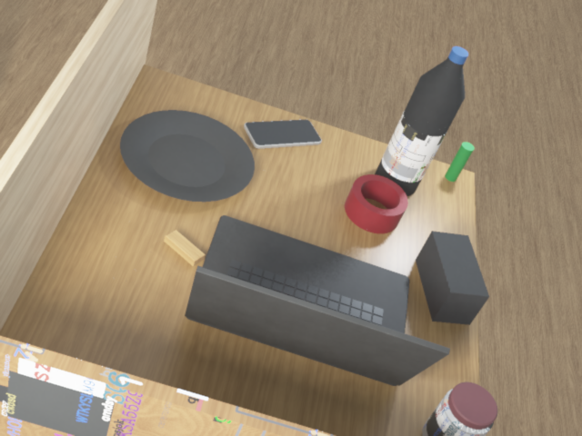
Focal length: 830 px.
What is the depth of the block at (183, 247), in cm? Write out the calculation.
Real size ≈ 7.1 cm
Opposite edges: (168, 234), (200, 261)
Size in the image = √((200 − 168)² + (261 − 234)²) = 42 px
Distance = focal length × real size ÷ size in the image = 830 × 7.1 ÷ 42 = 140.3 cm
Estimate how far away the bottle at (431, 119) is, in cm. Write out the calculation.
Real size ≈ 8.5 cm
Opposite edges: (406, 107), (448, 128)
Size in the image = √((448 − 406)² + (128 − 107)²) = 47 px
Distance = focal length × real size ÷ size in the image = 830 × 8.5 ÷ 47 = 150.1 cm
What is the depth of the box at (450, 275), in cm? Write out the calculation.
Real size ≈ 16.3 cm
Opposite edges: (439, 232), (464, 323)
Size in the image = √((464 − 439)² + (323 − 232)²) = 94 px
Distance = focal length × real size ÷ size in the image = 830 × 16.3 ÷ 94 = 143.9 cm
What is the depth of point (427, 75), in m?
1.462
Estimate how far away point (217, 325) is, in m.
1.244
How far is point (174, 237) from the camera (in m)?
1.343
